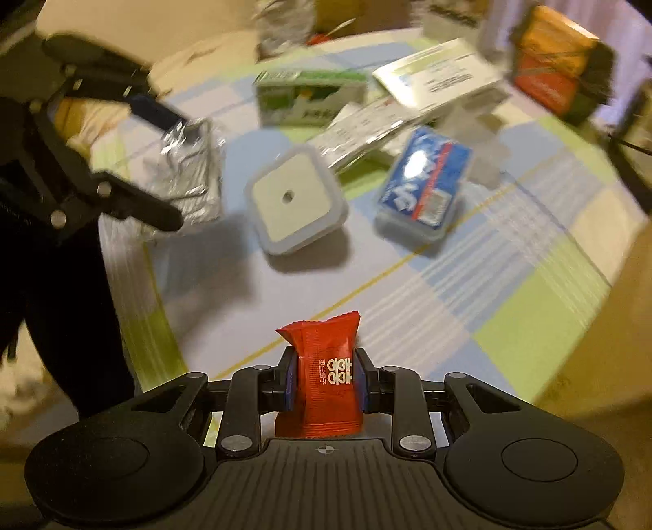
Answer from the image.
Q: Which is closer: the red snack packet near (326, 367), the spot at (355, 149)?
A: the red snack packet near (326, 367)
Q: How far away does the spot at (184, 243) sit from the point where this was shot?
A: 9.2 inches
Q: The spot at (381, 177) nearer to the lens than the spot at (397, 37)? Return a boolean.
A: true
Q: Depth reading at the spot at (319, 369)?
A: 5.6 inches
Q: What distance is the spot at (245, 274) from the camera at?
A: 8.6 inches
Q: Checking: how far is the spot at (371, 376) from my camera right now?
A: 4.3 inches
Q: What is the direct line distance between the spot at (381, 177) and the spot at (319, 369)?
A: 7.4 inches
